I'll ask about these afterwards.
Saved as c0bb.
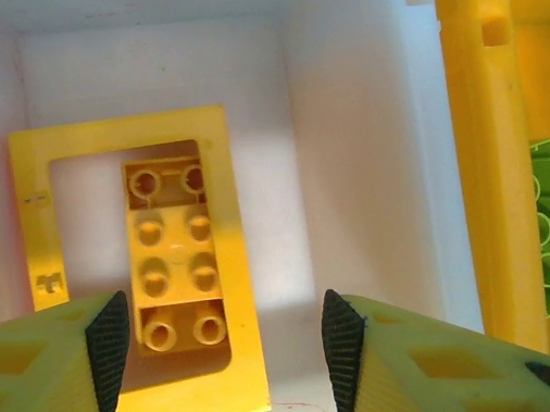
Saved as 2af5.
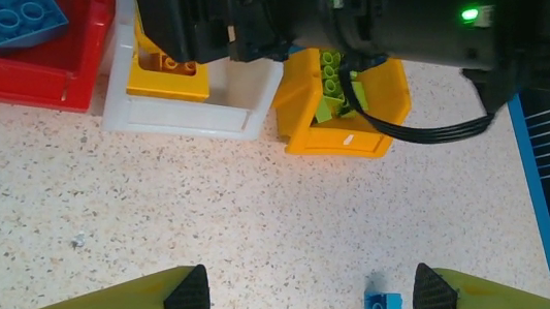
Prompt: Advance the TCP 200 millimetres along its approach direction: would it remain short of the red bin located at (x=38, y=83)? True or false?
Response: False.

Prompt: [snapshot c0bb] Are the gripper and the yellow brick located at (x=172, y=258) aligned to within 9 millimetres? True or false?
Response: False.

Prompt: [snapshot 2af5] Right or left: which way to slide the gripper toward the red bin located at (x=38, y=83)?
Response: Left.

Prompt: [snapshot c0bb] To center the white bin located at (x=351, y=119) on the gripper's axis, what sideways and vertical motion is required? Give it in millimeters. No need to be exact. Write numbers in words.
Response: Right by thirty-five millimetres / up by twenty-nine millimetres.

